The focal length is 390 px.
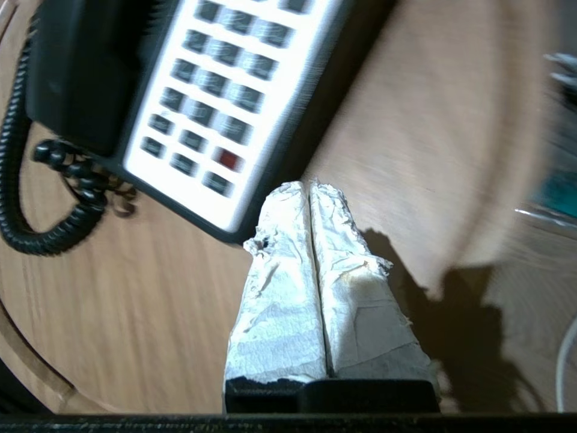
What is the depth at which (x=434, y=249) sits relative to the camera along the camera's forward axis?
17.5 centimetres

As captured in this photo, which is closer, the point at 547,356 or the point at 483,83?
the point at 483,83

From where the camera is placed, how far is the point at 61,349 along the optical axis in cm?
24.3

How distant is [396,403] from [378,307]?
0.021 meters

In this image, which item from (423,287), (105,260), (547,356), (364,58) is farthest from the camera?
(547,356)

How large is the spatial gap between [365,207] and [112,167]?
136mm

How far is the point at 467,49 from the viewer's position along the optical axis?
0.184 m

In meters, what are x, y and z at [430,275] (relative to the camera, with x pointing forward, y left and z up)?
(0.174, -0.063, -0.026)

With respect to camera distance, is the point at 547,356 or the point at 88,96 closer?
the point at 88,96

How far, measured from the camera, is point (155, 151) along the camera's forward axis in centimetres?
19.4

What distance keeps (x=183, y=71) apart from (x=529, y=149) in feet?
0.522

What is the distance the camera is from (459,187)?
17.6 centimetres

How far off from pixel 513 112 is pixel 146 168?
174 mm

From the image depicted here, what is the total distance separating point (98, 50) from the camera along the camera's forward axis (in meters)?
0.184

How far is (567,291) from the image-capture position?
65.3 centimetres

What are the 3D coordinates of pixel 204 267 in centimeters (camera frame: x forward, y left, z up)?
(21.6, 4.7, -2.9)

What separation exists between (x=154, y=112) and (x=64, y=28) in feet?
0.177

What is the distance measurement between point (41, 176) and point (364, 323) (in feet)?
0.892

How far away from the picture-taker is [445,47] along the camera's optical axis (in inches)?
7.38

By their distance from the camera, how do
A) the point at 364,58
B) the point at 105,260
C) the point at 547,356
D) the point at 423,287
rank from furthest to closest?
the point at 547,356 > the point at 105,260 > the point at 364,58 > the point at 423,287

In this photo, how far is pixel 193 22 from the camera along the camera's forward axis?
0.601 ft

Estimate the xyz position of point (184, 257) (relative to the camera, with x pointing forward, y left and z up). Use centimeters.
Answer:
(22.1, 6.0, -2.4)
